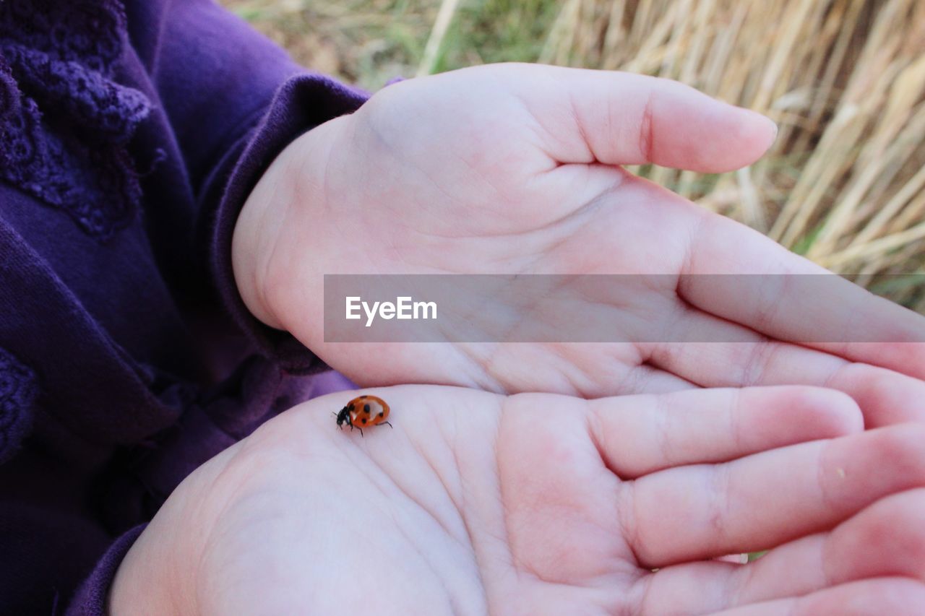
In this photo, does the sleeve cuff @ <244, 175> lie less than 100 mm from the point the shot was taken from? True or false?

False

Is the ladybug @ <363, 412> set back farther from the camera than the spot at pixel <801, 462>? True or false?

True

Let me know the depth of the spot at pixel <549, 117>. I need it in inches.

6.4 in

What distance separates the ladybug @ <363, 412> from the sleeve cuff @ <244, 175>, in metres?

0.054 m

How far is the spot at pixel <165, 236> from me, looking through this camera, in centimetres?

20.1 cm

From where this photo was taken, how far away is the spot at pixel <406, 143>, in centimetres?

17.1 cm

